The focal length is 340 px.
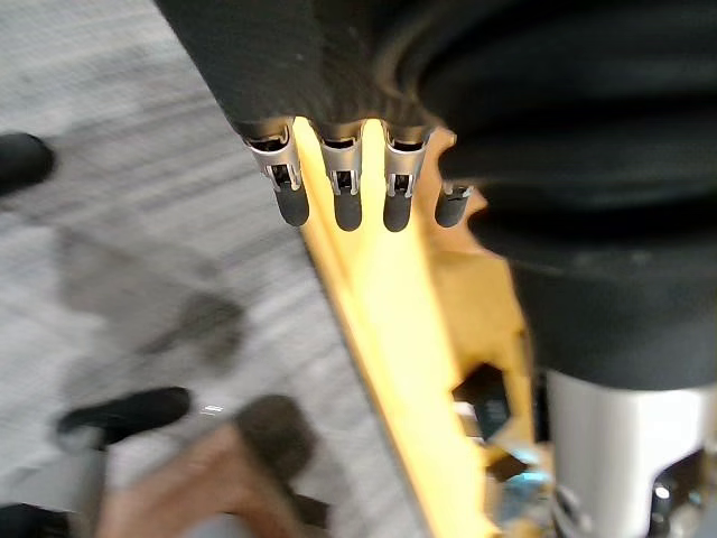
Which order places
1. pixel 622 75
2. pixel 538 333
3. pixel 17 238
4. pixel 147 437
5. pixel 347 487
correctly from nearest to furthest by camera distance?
pixel 622 75
pixel 538 333
pixel 17 238
pixel 147 437
pixel 347 487

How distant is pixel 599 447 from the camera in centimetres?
5.6

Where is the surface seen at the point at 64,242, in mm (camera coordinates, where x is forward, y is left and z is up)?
(466, 419, 51)

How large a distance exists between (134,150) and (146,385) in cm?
35.5

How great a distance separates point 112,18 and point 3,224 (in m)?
0.31

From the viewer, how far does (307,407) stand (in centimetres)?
67.2

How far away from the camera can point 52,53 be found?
0.43m

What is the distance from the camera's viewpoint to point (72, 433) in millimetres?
497

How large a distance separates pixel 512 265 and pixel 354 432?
75.6 cm

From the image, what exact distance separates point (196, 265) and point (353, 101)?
1.748ft

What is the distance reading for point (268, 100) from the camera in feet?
0.29

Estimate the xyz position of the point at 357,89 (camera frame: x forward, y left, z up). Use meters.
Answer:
(0.079, 0.002, 0.045)

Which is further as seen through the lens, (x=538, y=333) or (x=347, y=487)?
(x=347, y=487)

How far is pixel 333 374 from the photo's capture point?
2.262ft

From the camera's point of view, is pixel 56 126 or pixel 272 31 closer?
pixel 272 31

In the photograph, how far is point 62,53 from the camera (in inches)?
17.26

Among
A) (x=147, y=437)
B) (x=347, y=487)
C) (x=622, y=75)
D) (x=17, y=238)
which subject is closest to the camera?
(x=622, y=75)

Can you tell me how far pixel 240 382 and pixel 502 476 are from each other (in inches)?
20.33

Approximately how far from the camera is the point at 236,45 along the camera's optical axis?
6.8 cm

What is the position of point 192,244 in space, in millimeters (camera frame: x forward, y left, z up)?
(537, 279, 55)

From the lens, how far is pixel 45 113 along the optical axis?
1.442 feet

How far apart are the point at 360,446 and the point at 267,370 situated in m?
0.29

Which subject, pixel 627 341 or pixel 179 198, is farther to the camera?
pixel 179 198
